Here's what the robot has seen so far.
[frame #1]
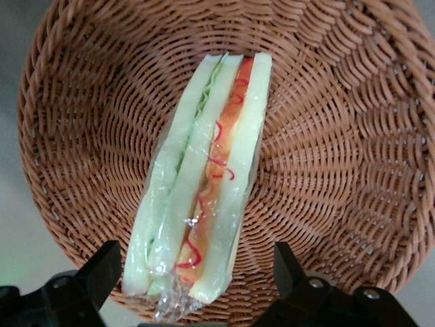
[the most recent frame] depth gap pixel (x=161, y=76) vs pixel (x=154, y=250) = 9 centimetres
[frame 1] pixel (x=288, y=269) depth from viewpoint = 12 centimetres
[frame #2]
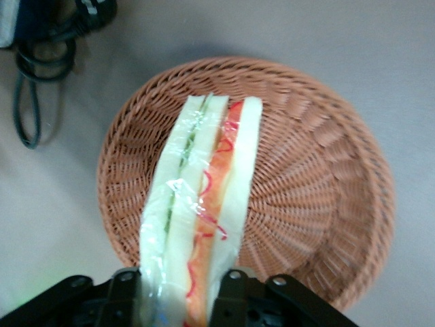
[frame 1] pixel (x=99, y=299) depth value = 13 centimetres
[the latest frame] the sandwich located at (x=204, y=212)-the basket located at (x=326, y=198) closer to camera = the sandwich
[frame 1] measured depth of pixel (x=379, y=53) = 14 centimetres
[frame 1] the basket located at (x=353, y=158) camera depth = 19 centimetres
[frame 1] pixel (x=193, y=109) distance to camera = 15 centimetres
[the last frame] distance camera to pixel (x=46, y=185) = 38 centimetres
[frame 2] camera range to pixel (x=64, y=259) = 41 centimetres
